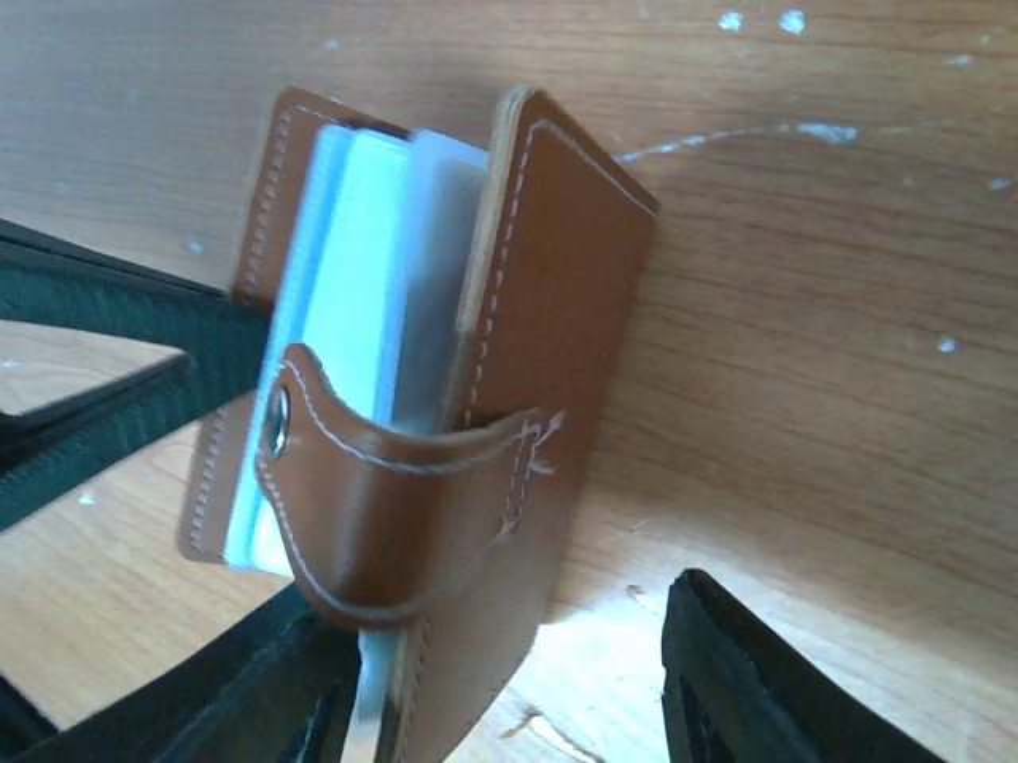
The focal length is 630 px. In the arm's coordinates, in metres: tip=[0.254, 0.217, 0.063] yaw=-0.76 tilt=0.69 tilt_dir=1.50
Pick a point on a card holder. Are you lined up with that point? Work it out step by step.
Card holder: at (425, 536)
Going straight down, the gripper lands at: (629, 526)
Offset right in the picture: about 0.002 m
Offset up in the picture: about 0.013 m
Picture right, in the arm's axes = (cos(yaw), sin(yaw)) = (cos(-0.76), sin(-0.76)) = (0.725, -0.689)
Picture up, in the arm's axes = (-sin(yaw), cos(yaw)) = (0.689, 0.725)
Move = offset right * picture right + offset up * picture up = 0.002 * (0.725, -0.689) + 0.013 * (0.689, 0.725) = (0.010, 0.008) m
New position = tip + move = (0.254, 0.217) + (0.010, 0.008) = (0.264, 0.225) m
Distance to move = sqrt(0.010^2 + 0.008^2) = 0.013 m
Lined up (within 0.02 m)? 0.013 < 0.02, so yes
